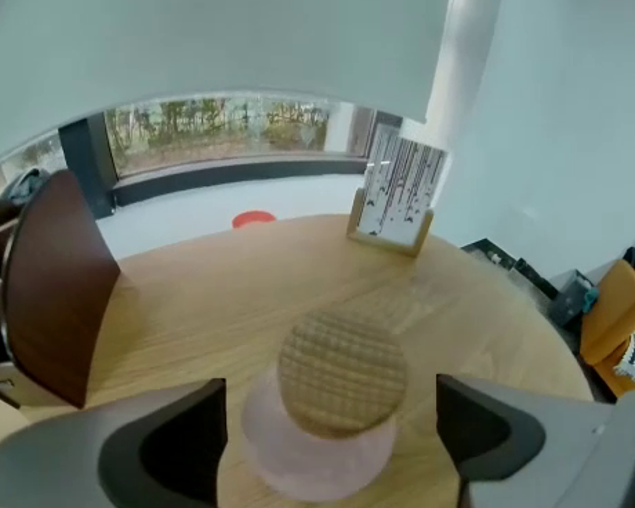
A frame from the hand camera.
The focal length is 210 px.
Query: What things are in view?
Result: Table, round textured wooden piece, pale pink round object, picture stand, chair, window, red round object, gripper fingers
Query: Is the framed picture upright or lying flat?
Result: The framed picture is standing upright.
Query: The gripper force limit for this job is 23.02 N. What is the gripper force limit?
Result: The gripper force limit is 23.02 N.
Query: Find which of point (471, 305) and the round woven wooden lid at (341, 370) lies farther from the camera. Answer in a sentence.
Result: I think point (471, 305).
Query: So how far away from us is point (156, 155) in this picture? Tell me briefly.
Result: 0.545 m or so.
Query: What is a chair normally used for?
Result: A chair is normally used for sitting on.
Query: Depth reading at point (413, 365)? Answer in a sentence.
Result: That's 0.144 m.
